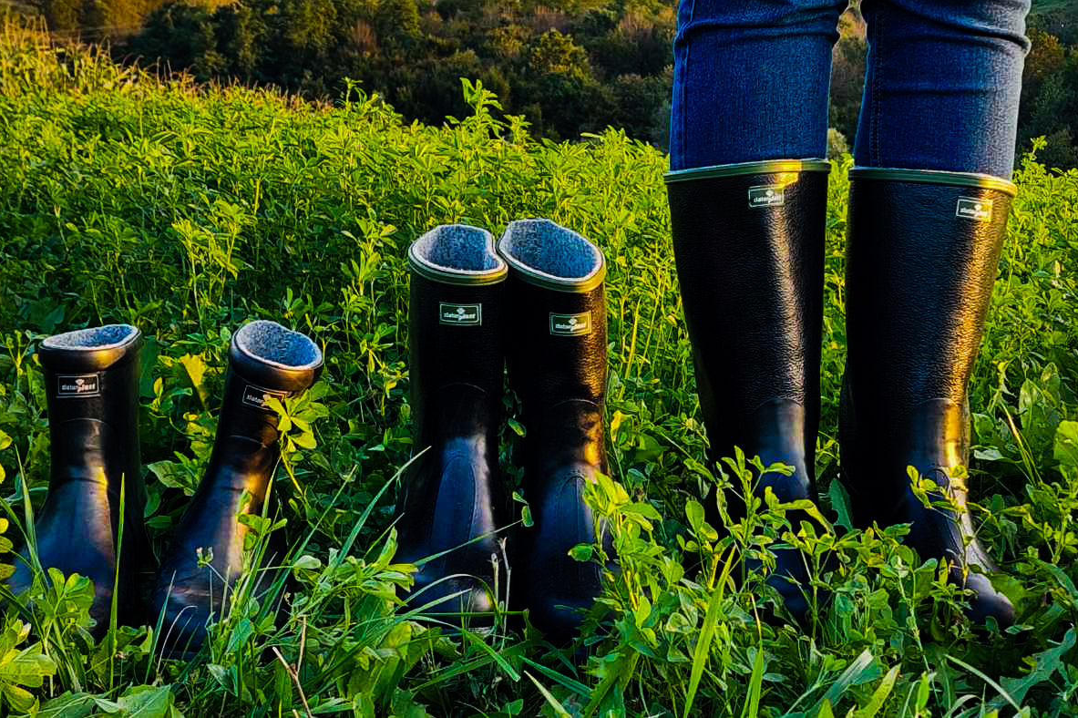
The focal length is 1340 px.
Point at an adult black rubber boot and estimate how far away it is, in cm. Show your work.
Pixel: (757, 322)
Edges: (740, 164), (793, 615)
Span in pixels = sqrt((793 - 740)^2 + (615 - 164)^2) = 454 px
True span ≈ 37.5 cm
Depth = focal length * true span / span in pixels = 1340 * 37.5 / 454 = 110.7 cm
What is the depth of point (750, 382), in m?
1.11
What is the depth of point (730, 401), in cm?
112.1
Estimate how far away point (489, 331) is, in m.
1.15
